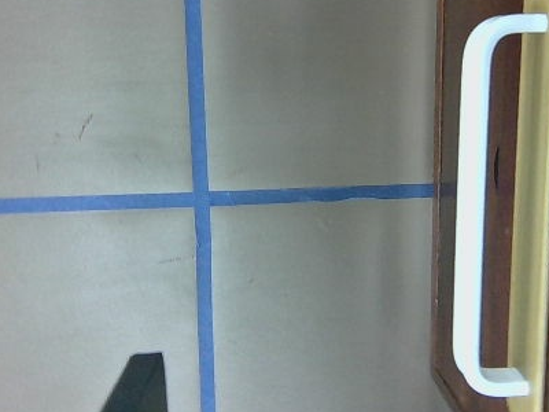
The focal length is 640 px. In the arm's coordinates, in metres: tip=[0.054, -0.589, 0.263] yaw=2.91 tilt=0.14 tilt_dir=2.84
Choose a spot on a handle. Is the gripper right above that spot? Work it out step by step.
Handle: at (501, 381)
Where the gripper would land: (273, 174)
Gap right in the image: about 0.087 m
Gap up in the image: about -0.068 m
Image right, in the arm's axes = (cos(yaw), sin(yaw)) = (cos(2.91), sin(2.91)) = (-0.973, 0.230)
Image up, in the arm's axes = (-sin(yaw), cos(yaw)) = (-0.230, -0.973)
Move = gap right * image right + gap up * image up = 0.087 * (-0.973, 0.230) + (-0.068) * (-0.230, -0.973) = (-0.069, 0.086) m
New position = tip + move = (0.054, -0.589) + (-0.069, 0.086) = (-0.015, -0.503) m
Distance to move = sqrt((-0.069)^2 + 0.086^2) = 0.110 m
Lined up (within 0.02 m)? 0.110 >= 0.02, so no
